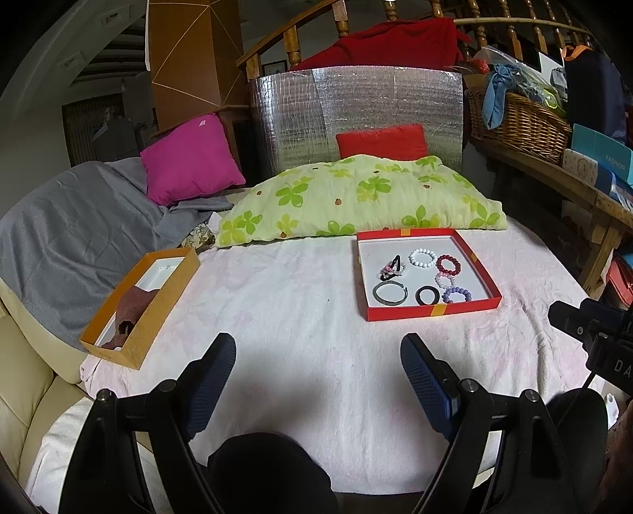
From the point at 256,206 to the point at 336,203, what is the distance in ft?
0.785

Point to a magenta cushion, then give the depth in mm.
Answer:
[190, 158], 763 mm

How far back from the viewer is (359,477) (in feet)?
0.686

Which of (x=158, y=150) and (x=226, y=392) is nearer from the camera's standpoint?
(x=226, y=392)

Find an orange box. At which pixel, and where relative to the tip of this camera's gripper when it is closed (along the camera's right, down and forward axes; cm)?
(137,340), offset (-35.3, 10.2, 23.9)

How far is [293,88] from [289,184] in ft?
2.097

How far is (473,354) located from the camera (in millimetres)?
309

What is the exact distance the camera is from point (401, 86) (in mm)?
822

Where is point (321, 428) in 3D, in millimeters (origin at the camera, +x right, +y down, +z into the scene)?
(7, 206, 270)

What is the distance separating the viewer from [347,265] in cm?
54.1

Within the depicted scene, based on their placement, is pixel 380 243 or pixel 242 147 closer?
pixel 380 243

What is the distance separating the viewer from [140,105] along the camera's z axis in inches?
100.49

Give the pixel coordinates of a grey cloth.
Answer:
(71, 237)

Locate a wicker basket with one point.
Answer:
(522, 123)

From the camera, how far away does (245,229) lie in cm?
66.5

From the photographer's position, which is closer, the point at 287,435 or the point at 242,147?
the point at 287,435

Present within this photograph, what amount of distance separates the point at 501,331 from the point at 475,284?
0.415 feet

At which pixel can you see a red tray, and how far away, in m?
(431, 313), 0.380 m

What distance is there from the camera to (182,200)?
79.3cm

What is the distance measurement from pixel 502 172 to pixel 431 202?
2.666 ft

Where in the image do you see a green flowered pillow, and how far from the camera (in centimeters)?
(356, 198), 62.5 centimeters

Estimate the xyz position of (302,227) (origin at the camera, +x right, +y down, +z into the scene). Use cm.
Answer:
(-3.6, -11.9, 64.4)

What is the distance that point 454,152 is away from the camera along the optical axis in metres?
0.945
